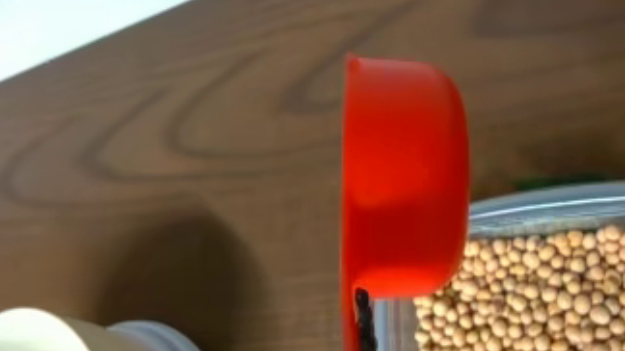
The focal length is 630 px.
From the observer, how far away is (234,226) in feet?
1.393

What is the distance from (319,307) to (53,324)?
150 millimetres

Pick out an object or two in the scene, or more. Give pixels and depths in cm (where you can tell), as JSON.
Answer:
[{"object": "red scoop", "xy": [407, 176]}, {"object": "soybeans", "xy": [606, 340], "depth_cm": 24.0}]

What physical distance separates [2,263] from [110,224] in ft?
0.441

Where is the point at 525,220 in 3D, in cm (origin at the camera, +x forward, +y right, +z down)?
(25.8, 9.0, 1.9)

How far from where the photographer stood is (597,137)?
0.313 m

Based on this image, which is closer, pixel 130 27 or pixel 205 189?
pixel 205 189

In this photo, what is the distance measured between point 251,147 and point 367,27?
0.110 m

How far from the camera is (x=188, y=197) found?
0.452 meters

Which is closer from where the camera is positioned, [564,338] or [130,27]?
[564,338]

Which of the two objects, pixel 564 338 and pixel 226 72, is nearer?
pixel 564 338

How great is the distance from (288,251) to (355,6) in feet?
0.534

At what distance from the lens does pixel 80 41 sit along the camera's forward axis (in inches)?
21.33

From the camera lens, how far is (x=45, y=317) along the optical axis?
1.142 ft

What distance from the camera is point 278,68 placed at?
432 mm

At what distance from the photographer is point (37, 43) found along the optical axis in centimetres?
54.3

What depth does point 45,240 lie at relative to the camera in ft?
1.730

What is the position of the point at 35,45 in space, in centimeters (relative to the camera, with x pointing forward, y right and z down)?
(54.7, -23.2, -10.8)
